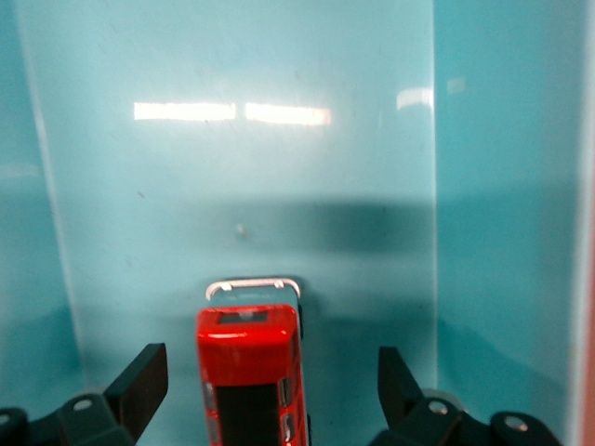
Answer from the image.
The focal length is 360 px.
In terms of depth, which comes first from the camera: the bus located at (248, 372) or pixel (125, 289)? the bus located at (248, 372)
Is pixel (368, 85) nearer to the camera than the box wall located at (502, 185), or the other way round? the box wall located at (502, 185)
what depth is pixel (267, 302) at 195 millimetres
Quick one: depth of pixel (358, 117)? 191 millimetres
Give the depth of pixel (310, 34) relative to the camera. 185 millimetres
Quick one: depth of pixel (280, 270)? 205 millimetres
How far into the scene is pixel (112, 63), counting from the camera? 189 millimetres
